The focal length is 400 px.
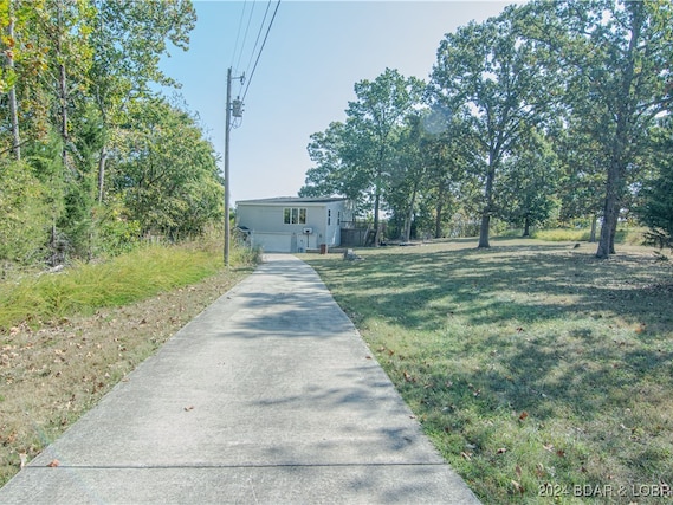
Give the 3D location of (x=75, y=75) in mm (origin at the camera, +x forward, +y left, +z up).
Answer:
(11868, 7951, 5395)

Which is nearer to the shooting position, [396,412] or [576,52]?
[396,412]

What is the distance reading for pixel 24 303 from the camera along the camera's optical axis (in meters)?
6.20

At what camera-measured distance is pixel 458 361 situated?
4788 millimetres

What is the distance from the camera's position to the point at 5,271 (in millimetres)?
6762

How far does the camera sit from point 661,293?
844cm

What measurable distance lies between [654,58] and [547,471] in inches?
671

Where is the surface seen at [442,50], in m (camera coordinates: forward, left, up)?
(23.71, -6.34, 12.06)

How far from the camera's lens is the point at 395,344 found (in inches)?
215

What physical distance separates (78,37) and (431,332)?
1241 centimetres

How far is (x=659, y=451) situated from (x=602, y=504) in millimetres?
909

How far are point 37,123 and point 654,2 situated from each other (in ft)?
58.2

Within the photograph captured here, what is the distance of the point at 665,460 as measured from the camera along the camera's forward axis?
9.15 feet

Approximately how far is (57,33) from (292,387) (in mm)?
11524

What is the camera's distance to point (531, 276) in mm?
11536

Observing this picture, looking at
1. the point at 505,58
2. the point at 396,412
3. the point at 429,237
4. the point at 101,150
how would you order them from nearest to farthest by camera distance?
the point at 396,412 < the point at 101,150 < the point at 505,58 < the point at 429,237

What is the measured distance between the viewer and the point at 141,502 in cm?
231

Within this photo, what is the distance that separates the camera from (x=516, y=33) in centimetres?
2069

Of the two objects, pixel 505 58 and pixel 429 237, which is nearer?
pixel 505 58

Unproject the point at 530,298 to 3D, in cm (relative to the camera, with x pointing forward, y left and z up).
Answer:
(825, -401, -95)

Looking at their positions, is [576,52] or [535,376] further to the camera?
[576,52]

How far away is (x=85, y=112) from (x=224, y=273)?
6386 mm

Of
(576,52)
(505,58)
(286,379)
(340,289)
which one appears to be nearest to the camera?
(286,379)
